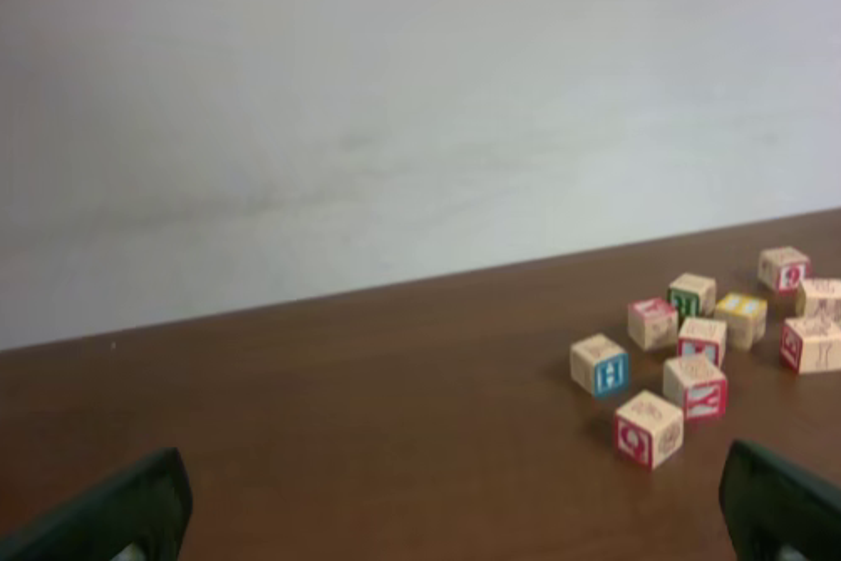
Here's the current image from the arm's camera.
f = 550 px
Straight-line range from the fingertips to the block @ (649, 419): 27 centimetres.
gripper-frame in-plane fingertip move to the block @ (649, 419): Right by 12 centimetres / down by 15 centimetres.
